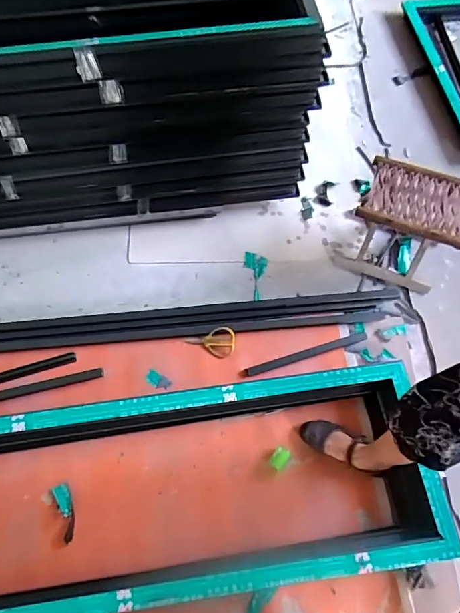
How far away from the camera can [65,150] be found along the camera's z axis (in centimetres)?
122.9

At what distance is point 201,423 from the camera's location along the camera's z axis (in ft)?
3.936

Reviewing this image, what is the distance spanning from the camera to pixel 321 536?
1.065m

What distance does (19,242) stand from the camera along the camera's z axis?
4.764 ft

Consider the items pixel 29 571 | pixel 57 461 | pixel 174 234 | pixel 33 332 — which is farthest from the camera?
pixel 174 234

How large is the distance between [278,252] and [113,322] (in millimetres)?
628

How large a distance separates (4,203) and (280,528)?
1291mm

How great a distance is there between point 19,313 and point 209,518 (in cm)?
91.5

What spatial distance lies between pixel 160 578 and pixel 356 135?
171.4 cm

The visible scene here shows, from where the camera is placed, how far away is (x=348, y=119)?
1.766 meters

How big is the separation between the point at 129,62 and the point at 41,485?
3.727ft

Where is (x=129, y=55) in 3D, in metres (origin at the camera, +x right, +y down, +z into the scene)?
(-0.241, -0.598, 1.018)

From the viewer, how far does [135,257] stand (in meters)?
1.462

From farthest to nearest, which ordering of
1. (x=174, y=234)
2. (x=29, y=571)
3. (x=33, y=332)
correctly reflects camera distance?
(x=174, y=234) > (x=33, y=332) > (x=29, y=571)

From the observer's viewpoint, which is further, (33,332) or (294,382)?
(33,332)

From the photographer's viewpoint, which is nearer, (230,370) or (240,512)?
(240,512)

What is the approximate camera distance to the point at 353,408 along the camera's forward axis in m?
1.205

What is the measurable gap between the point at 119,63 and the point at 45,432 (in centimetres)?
95.6

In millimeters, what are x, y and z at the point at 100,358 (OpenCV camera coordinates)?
(-408, 165, 1277)

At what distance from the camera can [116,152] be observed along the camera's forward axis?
4.169ft

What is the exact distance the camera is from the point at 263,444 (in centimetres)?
117.6

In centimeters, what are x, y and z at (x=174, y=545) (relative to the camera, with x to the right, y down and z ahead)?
(-14.3, 61.9, 102.7)

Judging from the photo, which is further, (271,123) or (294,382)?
(271,123)
